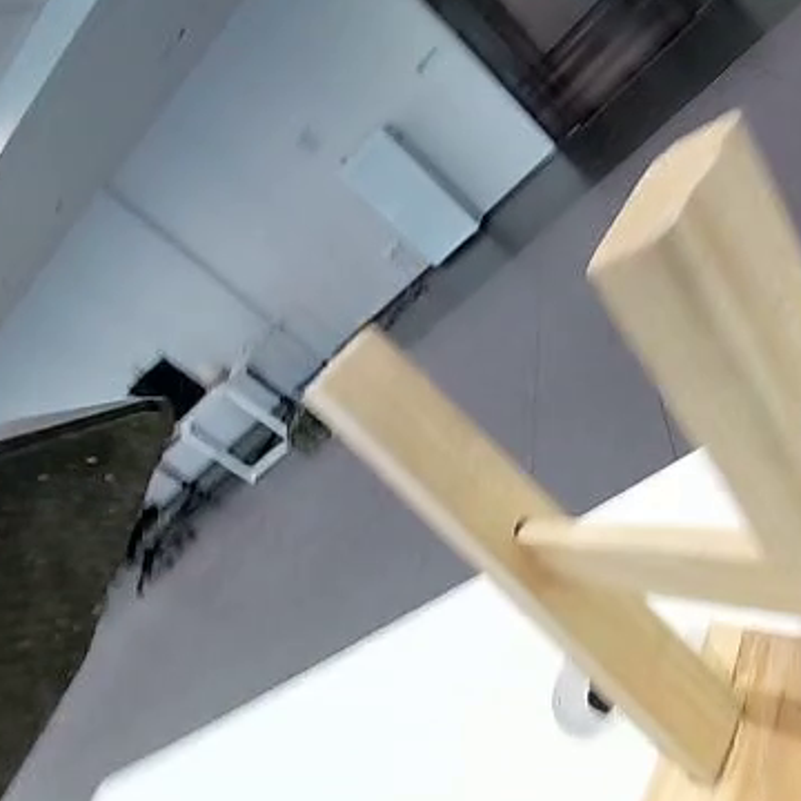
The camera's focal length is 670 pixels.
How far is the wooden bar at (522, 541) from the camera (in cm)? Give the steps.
Physical span ≈ 21.5 cm
Edge pixels: (334, 359), (730, 744)
Apparent span = sqrt((730 - 334)^2 + (744 - 359)^2) = 552 px
Distance = focal length * physical span / apparent span = 670 * 21.5 / 552 = 26.1 cm
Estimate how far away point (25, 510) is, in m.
0.068
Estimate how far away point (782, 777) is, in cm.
24.5
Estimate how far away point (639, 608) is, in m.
0.262
